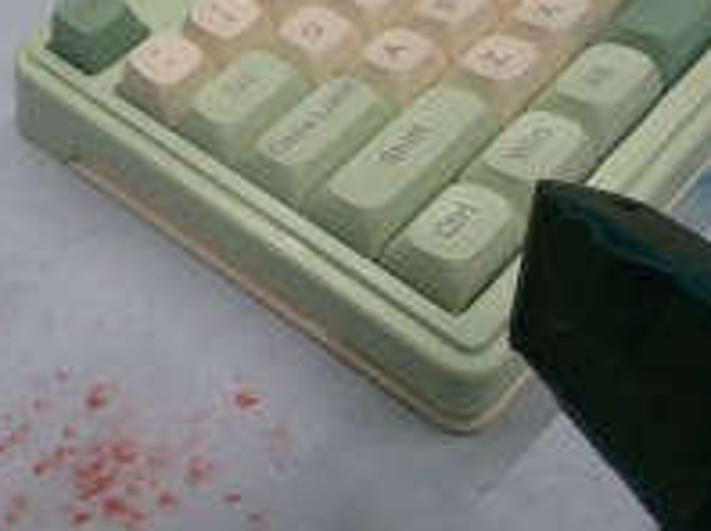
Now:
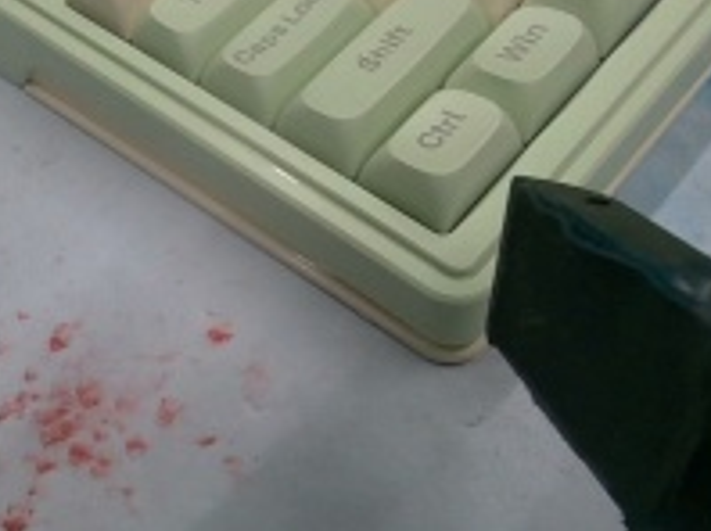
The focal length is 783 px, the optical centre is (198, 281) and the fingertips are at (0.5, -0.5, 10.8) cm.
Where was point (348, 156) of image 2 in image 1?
[370, 241]
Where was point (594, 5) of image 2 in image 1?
[592, 112]
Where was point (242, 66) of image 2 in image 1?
[275, 156]
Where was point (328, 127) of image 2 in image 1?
[352, 213]
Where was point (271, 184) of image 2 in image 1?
[298, 262]
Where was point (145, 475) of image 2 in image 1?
[175, 529]
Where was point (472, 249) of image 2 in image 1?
[484, 327]
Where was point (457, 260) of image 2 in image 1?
[470, 337]
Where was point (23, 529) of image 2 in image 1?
out of view
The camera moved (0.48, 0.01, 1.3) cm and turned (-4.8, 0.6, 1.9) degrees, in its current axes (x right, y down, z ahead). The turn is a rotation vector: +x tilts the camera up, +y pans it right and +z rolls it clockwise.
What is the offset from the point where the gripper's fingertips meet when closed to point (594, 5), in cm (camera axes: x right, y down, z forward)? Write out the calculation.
Match in image 1: (592, 112)
Lens distortion: small
Without the rotation = (592, 112) rotated by (4.8, -0.6, -1.9) degrees = (584, 30)
Disparity in y = 30 - 5 = 25 px
Pixels from centre = 30 - 281 = -251 px
Depth = (focal length * move down - pixels from centre * move ahead) / disparity = (783 * 0.01 - (-251) * 1.3) / 25 = (7.83 - (-326.3)) / 25 = 334.13 / 25 = 13.4 cm
Right of the camera = (x - centre x) * depth / focal length = (594 - 198) * 13.4 / 783 = 6.8 cm
Down from the camera = (y - centre y) * depth / focal length = (5 - 281) * 13.4 / 783 = -4.7 cm
Offset = (right, down, depth) - fingertips = (6.8, -4.7, 13.4) - (0.5, -0.5, 10.8) = (6.3, -4.2, 2.6) cm
If I closed now, would that point be between the fingertips? no
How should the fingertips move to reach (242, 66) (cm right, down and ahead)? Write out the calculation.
Match in image 1: (275, 156)
Lens distortion: small
Without the rotation = (275, 156) rotated by (4.8, -0.6, -1.9) degrees = (263, 85)
Disparity in x = 263 - 242 = 21 px
Pixels from centre = 263 - 198 = 65 px
Depth = (focal length * move right - pixels from centre * move ahead) / disparity = (783 * 0.48 - 65 * 1.3) / 21 = (375.84 - 84.5) / 21 = 291.34 / 21 = 13.9 cm
Right of the camera = (x - centre x) * depth / focal length = (242 - 198) * 13.9 / 783 = 0.8 cm
Down from the camera = (y - centre y) * depth / focal length = (66 - 281) * 13.9 / 783 = -3.8 cm
Offset = (right, down, depth) - fingertips = (0.8, -3.8, 13.9) - (0.5, -0.5, 10.8) = (0.3, -3.3, 3.1) cm
If I closed now, would that point be between the fingertips? no
